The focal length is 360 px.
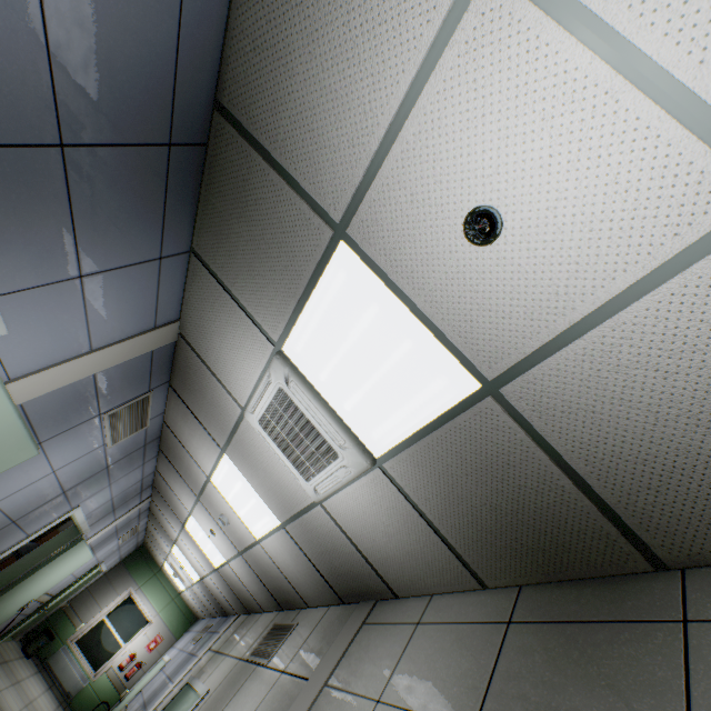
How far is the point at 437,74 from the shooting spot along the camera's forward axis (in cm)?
119

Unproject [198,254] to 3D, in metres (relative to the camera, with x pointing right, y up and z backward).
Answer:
(-1.13, 0.72, -2.55)

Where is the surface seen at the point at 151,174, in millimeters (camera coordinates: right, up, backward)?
(-1108, 981, -1932)

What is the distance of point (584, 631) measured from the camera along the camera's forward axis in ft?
4.87

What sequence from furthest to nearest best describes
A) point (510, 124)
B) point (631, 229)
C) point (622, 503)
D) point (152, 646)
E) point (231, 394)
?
1. point (152, 646)
2. point (231, 394)
3. point (622, 503)
4. point (510, 124)
5. point (631, 229)

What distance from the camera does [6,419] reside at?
2.35 meters

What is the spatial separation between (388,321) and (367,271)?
0.26 m

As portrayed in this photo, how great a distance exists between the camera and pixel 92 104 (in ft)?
4.93

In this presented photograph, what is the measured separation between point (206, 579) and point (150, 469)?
3.28 metres

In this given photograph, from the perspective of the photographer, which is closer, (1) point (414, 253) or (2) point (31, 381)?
(1) point (414, 253)

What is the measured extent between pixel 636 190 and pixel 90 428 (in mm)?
4463

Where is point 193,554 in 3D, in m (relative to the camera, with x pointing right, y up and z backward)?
(-3.32, -4.09, -7.29)

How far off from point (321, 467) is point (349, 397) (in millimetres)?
745

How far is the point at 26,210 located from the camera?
64.4 inches

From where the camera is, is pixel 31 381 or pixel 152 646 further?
pixel 152 646

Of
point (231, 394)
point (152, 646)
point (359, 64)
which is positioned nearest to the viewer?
point (359, 64)

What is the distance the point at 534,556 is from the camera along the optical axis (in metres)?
1.81

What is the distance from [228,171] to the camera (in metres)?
1.99

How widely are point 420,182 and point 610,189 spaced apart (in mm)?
623

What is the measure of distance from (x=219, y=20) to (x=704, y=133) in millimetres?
1893

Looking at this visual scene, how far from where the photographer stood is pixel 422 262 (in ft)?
4.94

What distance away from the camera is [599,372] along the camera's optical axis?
4.17 feet

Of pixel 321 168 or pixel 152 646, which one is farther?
pixel 152 646
